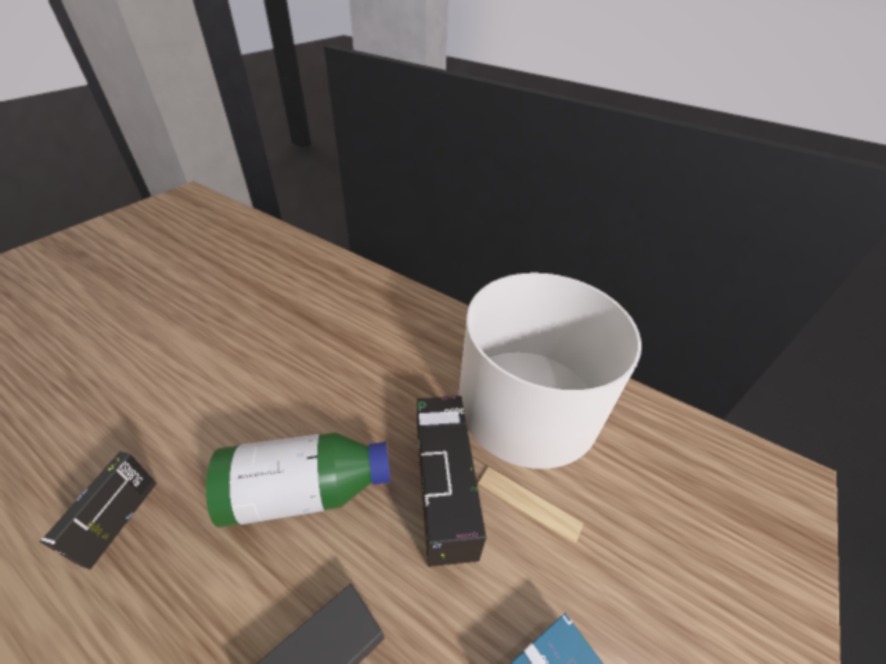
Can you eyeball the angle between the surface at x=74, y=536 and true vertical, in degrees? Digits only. 0
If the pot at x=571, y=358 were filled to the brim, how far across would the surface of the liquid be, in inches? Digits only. 5
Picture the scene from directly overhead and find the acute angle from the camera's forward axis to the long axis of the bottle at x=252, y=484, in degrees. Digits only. 77
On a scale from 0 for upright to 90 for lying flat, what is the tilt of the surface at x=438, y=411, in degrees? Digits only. 90
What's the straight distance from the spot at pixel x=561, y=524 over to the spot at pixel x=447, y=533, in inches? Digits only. 4
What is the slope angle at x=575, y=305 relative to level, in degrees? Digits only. 90
